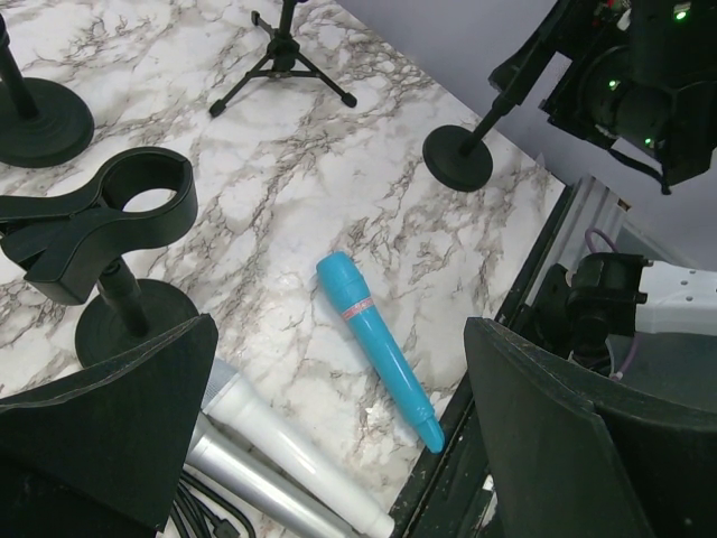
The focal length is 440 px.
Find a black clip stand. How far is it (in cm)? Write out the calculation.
Position in the image: (71, 240)
Edges: (33, 285), (188, 229)
Apparent size = √((188 - 33)² + (285 - 229)²) = 165 px
Real size ≈ 8.2 cm
Distance from the camera = focal length · real size / apparent size = 440 · 8.2 / 165 = 21.9 cm
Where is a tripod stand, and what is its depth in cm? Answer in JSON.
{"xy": [282, 49], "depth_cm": 54.2}
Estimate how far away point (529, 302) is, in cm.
59.0
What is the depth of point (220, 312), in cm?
45.7
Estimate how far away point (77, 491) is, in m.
0.07
